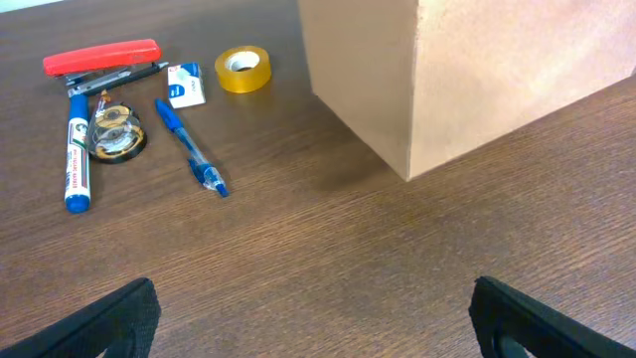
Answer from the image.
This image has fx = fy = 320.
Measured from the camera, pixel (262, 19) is 0.409 meters away.
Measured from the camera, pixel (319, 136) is 0.285 meters away.
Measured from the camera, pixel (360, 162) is 0.266 meters away.
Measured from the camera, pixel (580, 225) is 0.226 meters away.
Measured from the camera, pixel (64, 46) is 0.391 meters away.
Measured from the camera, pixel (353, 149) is 0.275 meters away.
